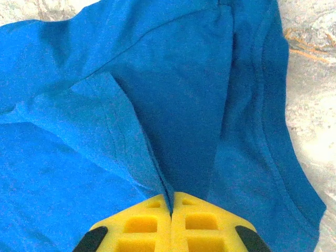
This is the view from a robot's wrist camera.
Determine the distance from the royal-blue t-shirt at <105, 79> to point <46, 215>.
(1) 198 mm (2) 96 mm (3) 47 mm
(1)
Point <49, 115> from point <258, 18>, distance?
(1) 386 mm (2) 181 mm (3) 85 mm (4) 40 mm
(2)
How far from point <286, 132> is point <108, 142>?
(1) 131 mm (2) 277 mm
(1)
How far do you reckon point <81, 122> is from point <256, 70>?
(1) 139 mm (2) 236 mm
(1)
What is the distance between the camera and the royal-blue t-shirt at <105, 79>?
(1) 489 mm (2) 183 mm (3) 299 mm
(2)
